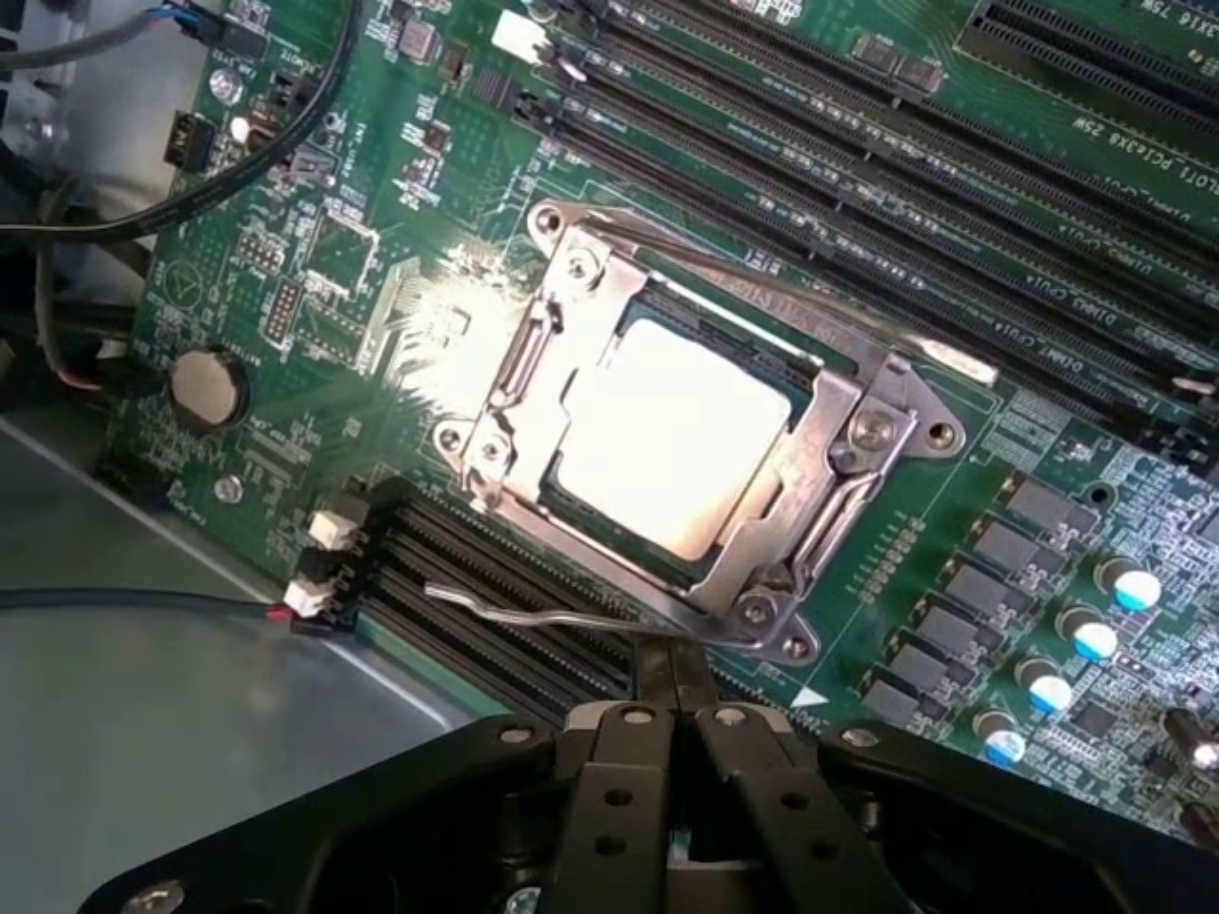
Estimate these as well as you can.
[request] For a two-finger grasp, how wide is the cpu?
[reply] Best guess: 4.3 centimeters.
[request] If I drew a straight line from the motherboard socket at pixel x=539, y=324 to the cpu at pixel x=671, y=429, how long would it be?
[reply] 3.7 centimeters or so.
